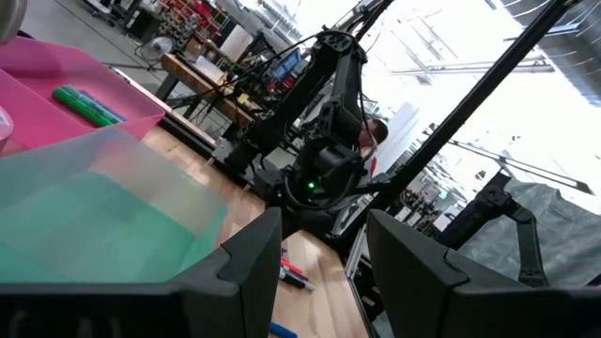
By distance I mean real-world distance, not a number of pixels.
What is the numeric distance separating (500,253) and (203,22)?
489.8cm

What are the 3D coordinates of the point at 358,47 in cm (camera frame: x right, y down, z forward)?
(11.5, -25.7, 62.5)

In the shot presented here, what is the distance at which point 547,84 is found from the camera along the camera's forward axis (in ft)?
10.341

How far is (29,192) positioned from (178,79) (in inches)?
60.16

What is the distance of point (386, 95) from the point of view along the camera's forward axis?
5.031 meters

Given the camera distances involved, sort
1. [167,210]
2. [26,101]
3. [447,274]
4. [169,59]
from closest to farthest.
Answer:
[447,274], [26,101], [167,210], [169,59]

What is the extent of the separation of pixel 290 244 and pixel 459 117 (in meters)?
0.517

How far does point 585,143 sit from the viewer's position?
3.282m

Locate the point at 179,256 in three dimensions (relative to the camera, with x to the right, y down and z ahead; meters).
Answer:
(-0.157, 0.108, 0.388)

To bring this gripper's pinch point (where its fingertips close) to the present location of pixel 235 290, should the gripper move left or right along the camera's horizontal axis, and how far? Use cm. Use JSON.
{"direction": "left", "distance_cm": 2.2}

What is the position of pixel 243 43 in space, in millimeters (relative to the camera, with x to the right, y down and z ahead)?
(-598, -1308, 3084)

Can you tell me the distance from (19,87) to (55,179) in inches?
4.25

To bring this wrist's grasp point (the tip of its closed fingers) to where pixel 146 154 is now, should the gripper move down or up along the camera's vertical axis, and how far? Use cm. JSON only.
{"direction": "up", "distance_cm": 4.4}

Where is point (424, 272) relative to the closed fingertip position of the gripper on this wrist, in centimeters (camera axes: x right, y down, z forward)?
(1.8, 0.4, -4.1)

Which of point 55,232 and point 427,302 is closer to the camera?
point 427,302

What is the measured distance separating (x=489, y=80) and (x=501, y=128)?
4.162 m

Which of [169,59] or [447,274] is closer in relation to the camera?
[447,274]

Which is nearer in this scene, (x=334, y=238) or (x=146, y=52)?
(x=334, y=238)

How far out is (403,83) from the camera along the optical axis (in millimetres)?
4967

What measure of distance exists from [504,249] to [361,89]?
218.7 cm

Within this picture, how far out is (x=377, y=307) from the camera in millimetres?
906

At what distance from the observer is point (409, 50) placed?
4777 millimetres

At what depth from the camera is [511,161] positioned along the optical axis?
161.01 inches

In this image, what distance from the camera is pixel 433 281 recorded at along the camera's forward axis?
0.065 metres

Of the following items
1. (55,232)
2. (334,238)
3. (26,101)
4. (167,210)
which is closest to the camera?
(55,232)

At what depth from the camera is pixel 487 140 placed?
14.725 ft

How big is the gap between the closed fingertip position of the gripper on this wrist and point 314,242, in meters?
0.683
